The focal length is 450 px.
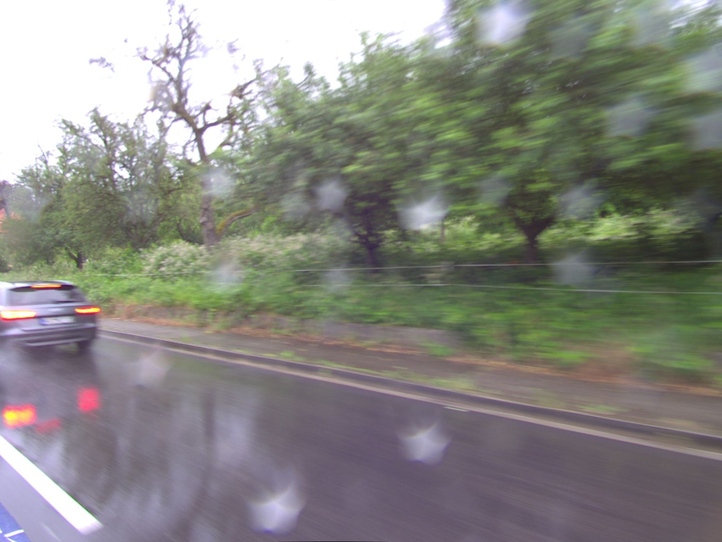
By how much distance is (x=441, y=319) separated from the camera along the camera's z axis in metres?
7.81

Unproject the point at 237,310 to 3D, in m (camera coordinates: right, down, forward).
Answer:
(-3.05, 0.94, 10.95)

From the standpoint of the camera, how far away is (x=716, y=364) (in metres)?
5.23

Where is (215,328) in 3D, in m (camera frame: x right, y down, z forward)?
(-3.49, 1.34, 10.60)

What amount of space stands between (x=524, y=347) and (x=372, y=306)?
2893mm

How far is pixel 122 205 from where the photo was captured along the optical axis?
63.5 feet

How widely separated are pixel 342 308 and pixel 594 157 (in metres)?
6.27

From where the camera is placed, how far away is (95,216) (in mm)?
19923

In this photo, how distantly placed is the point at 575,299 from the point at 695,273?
2.75 m

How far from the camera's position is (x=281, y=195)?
9986mm

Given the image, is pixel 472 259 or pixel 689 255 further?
pixel 472 259

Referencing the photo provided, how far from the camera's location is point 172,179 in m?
21.8

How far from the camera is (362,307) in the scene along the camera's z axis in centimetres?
843

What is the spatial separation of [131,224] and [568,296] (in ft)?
64.6

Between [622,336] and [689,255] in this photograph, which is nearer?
[622,336]

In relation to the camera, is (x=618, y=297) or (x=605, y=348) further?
(x=618, y=297)

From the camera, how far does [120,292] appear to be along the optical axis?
15120 mm

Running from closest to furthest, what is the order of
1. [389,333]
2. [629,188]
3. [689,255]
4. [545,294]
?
[545,294]
[389,333]
[689,255]
[629,188]

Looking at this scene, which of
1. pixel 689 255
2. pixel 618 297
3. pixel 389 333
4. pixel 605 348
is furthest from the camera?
pixel 689 255

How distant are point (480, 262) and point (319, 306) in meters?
4.00

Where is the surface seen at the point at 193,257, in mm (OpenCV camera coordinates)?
(-6180, -494, 16259)

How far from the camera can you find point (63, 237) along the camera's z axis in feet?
79.1

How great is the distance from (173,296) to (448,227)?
829cm
